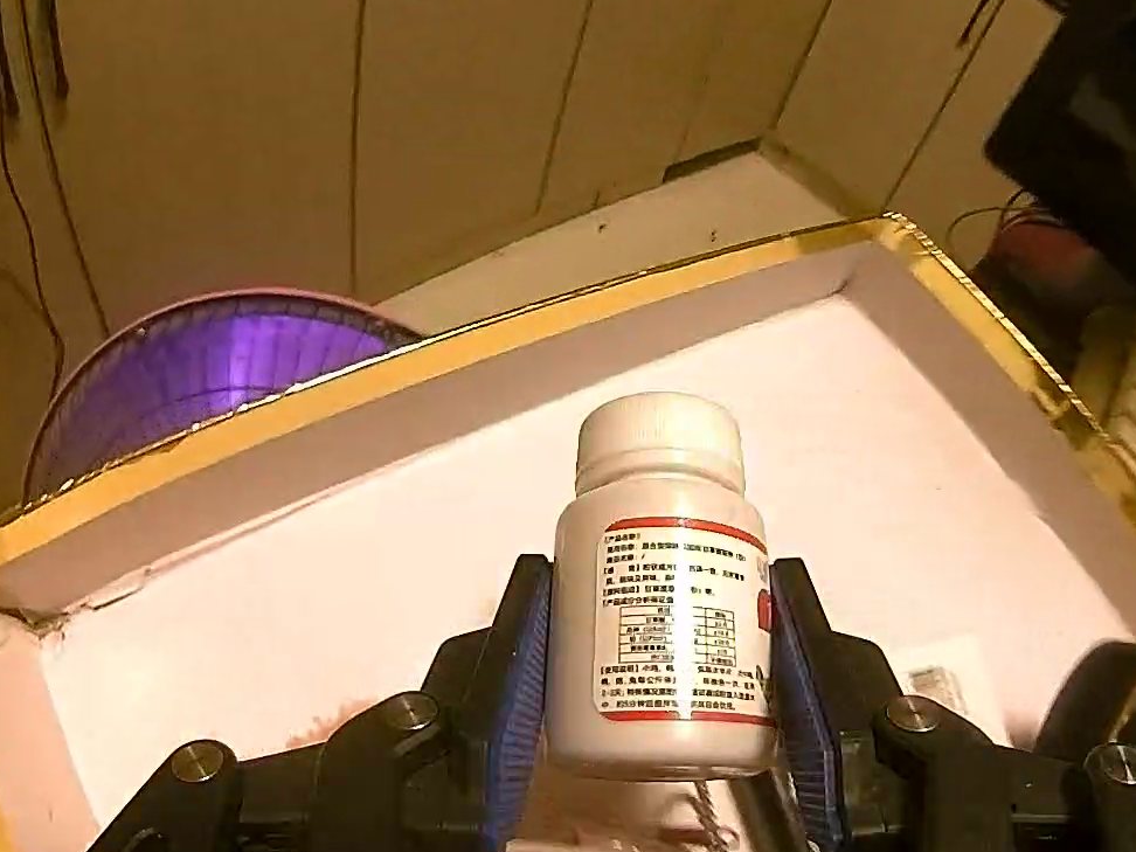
Who's closer to the camera, the tape roll or the white pill bottle?
Answer: the white pill bottle
is the white pill bottle thinner than 0.5 inches across
Yes or no?
Answer: no
